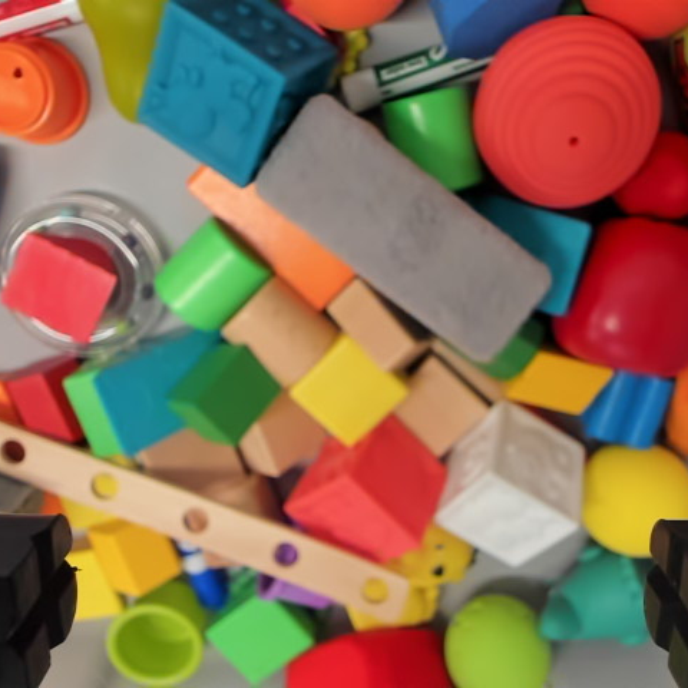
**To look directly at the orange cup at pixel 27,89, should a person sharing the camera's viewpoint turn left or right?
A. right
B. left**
B

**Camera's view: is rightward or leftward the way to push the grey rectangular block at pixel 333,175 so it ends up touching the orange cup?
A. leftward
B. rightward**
A

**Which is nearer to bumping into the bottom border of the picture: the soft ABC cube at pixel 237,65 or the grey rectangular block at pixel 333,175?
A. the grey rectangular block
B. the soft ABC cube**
A

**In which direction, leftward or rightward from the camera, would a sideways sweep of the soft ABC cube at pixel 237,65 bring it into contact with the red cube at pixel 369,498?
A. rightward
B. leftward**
A

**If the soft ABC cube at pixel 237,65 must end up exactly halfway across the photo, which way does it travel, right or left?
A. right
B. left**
A

